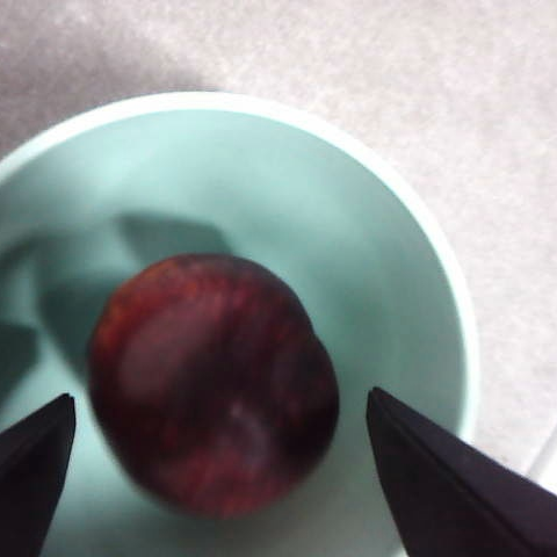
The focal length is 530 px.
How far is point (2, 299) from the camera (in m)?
0.127
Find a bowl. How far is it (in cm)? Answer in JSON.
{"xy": [193, 105], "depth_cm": 10.5}
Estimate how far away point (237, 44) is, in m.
0.163
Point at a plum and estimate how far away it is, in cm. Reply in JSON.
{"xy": [211, 395], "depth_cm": 10.4}
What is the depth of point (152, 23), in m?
0.158
